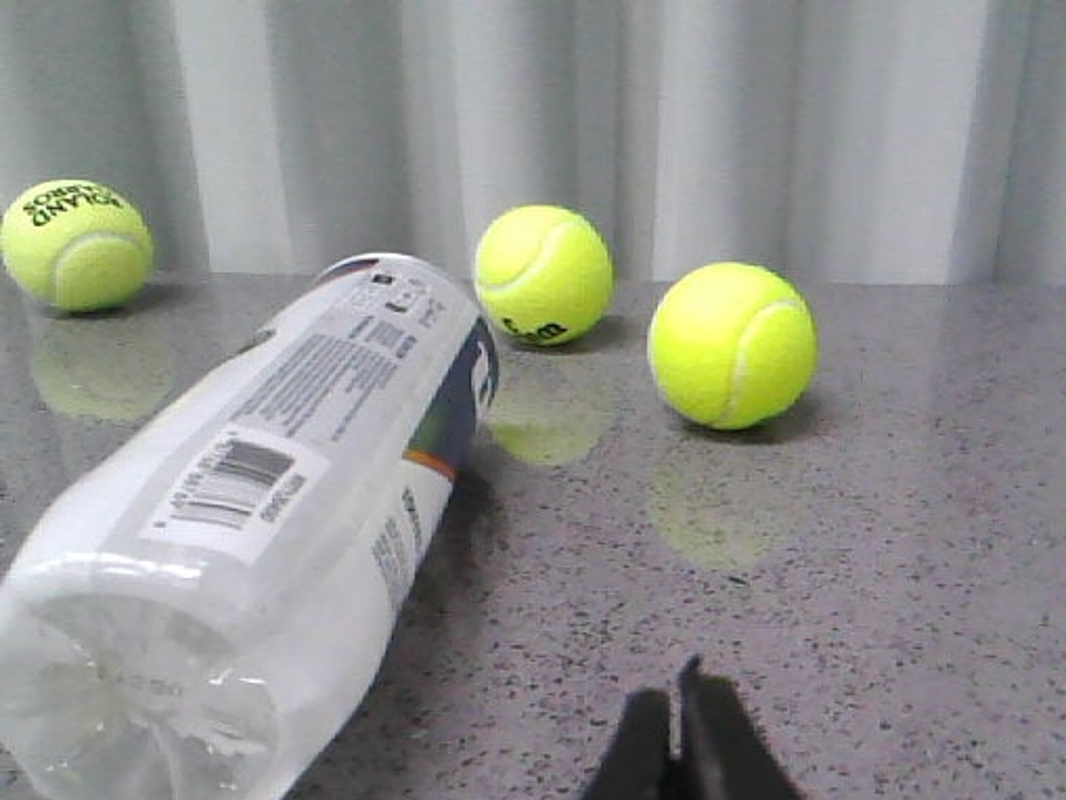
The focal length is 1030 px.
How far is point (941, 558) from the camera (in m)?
0.324
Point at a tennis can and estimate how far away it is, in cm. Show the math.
Location: (252, 537)
Endpoints: (128, 440), (386, 651)
Size in the image = sqrt((386 - 128)**2 + (651 - 440)**2) = 333 px
Actual size ~ 7.1 cm
Distance from the camera = focal length * actual size / size in the image = 1030 * 7.1 / 333 = 22.0 cm
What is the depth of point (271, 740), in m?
0.200
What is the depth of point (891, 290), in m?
0.632
